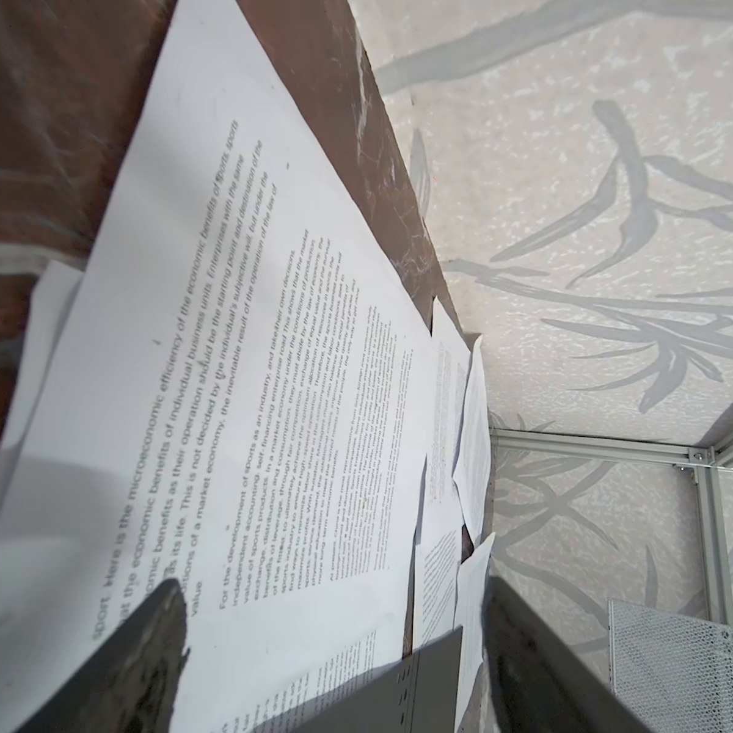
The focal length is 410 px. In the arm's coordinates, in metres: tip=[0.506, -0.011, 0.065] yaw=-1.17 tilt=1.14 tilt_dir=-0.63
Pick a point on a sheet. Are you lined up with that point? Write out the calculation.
Sheet: at (230, 436)
Spot straight below the gripper: (168, 557)
Gap right in the image: about 0.025 m
Gap up in the image: about 0.029 m
Image right, in the arm's axes = (cos(yaw), sin(yaw)) = (cos(-1.17), sin(-1.17)) = (0.390, -0.921)
Image up, in the arm's axes = (-sin(yaw), cos(yaw)) = (0.921, 0.390)
Move = gap right * image right + gap up * image up = 0.025 * (0.390, -0.921) + 0.029 * (0.921, 0.390) = (0.036, -0.012) m
New position = tip + move = (0.506, -0.011) + (0.036, -0.012) = (0.542, -0.023) m
Distance to move = sqrt(0.036^2 + (-0.012)^2) = 0.038 m
Lined up (within 0.02 m)? 0.038 >= 0.02, so no
